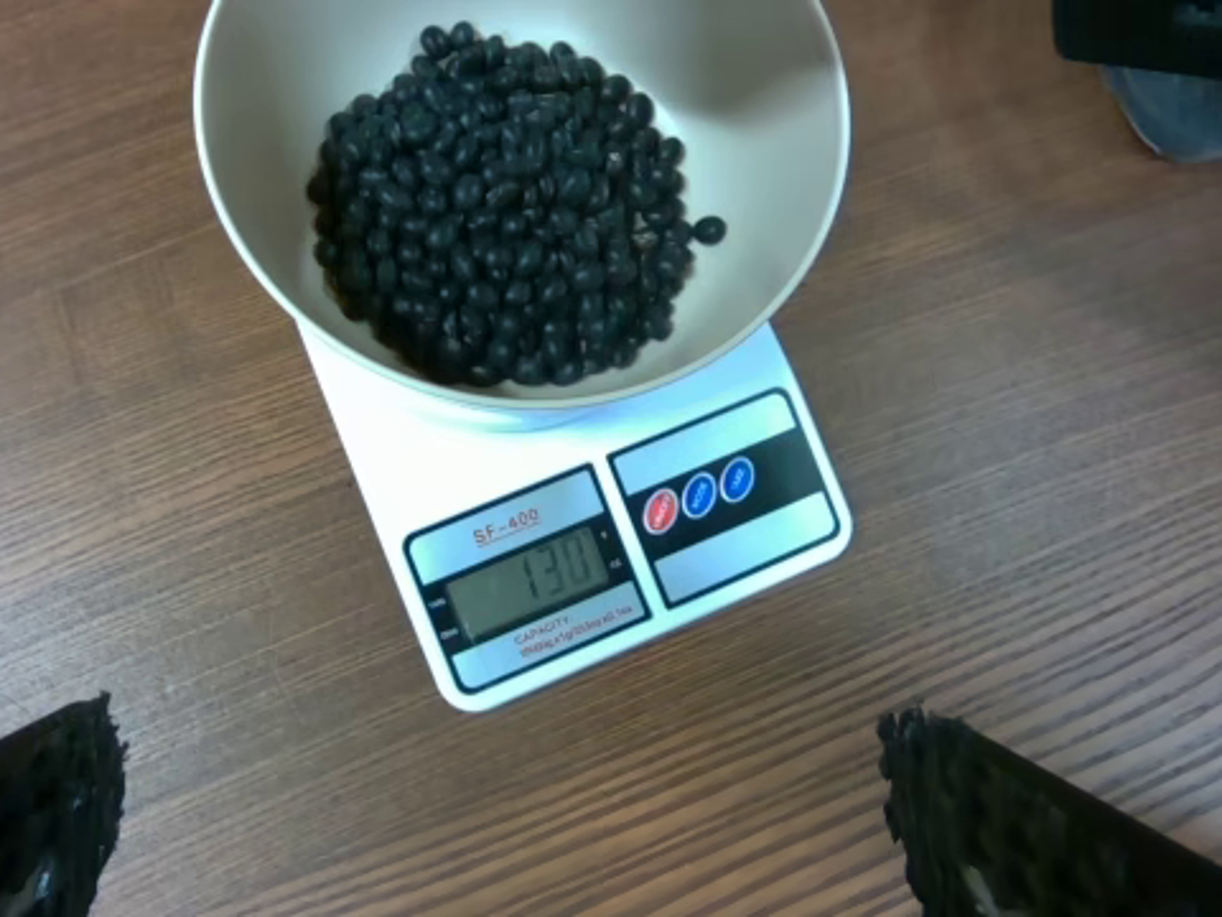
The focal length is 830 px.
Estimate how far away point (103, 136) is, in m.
0.309
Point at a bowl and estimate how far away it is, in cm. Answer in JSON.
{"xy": [734, 64], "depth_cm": 25.2}
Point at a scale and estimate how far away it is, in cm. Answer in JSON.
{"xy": [576, 533], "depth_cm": 27.4}
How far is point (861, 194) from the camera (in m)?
0.326
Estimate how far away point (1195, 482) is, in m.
0.315
